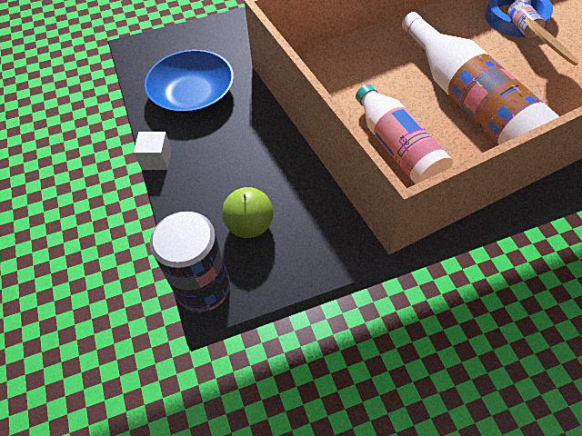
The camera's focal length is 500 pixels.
The distance between the camera and the coaster at x=551, y=42 comes out to 71 cm.
The distance between the camera and the battery at x=521, y=14 comes out to 78 cm.
The distance between the camera and the surface at x=102, y=336 comes out to 125 cm.
The distance between the camera and the bowl at x=188, y=81 comes out to 80 cm.
